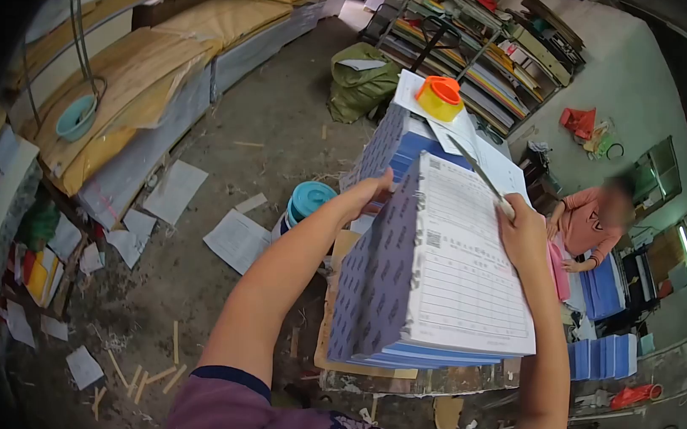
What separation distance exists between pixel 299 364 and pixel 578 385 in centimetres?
161.6

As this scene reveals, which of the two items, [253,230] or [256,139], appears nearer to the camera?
[253,230]

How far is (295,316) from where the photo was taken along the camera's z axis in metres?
1.291

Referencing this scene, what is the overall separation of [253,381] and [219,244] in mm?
1282

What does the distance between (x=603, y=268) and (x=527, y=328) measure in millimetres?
1536

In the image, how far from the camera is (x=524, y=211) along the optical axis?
0.296 metres

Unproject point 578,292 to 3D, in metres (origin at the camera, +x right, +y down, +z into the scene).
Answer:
(1.408, 0.446, 1.027)

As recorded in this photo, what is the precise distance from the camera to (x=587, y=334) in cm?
87.7

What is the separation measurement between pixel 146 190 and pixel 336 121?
1.613 m

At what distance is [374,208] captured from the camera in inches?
20.41

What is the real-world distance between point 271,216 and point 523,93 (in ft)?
9.101

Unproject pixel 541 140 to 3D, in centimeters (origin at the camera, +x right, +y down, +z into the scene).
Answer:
(191.6, -78.3, 192.9)

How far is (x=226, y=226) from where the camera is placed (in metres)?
1.411

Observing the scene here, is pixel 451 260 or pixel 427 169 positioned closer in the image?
pixel 451 260

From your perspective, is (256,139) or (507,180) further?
(256,139)

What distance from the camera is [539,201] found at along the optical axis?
1.989 m

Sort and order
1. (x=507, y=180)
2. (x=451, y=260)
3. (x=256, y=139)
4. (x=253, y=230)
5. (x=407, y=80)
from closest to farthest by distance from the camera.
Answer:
(x=451, y=260) → (x=407, y=80) → (x=507, y=180) → (x=253, y=230) → (x=256, y=139)

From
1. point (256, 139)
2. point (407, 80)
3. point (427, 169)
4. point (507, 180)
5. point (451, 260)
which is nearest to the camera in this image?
point (451, 260)

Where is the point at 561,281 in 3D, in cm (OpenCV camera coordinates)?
(107.6, 31.6, 91.5)

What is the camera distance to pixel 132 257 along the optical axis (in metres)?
1.113

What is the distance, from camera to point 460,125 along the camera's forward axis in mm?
551

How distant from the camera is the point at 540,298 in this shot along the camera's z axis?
25.8cm

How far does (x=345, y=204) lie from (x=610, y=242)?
151.5cm
